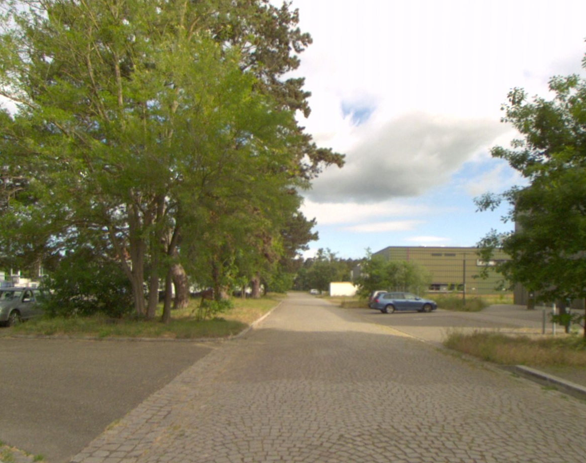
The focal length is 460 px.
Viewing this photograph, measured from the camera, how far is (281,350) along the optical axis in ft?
39.3

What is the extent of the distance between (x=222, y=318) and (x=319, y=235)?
3601cm

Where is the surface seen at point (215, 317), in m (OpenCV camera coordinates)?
(-3.52, 3.97, 20.64)

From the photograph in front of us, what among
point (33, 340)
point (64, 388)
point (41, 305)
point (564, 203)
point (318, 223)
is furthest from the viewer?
point (318, 223)

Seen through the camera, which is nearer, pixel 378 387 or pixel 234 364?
pixel 378 387

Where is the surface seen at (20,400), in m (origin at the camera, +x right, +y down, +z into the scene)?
(-4.00, 2.48, 6.45)

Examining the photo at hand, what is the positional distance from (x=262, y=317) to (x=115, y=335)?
1148 cm

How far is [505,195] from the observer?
11929 mm

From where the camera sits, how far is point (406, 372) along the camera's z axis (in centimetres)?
888

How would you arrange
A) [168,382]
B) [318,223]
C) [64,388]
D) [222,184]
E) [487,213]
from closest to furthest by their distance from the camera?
[64,388] → [168,382] → [487,213] → [222,184] → [318,223]

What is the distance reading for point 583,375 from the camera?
813cm

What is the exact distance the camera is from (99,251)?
18781mm

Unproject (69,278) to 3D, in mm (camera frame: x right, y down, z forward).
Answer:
(-7262, 1556, 14860)

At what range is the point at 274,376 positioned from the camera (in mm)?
8420

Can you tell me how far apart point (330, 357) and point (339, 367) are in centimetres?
119

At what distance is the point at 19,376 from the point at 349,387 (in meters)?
5.97

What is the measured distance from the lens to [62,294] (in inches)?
617

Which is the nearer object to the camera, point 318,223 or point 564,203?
point 564,203

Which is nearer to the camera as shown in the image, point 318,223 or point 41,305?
point 41,305

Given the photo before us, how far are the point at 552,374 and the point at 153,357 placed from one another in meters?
8.56

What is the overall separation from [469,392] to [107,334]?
10.4 metres

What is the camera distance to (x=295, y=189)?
13.8m

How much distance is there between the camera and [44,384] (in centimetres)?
747
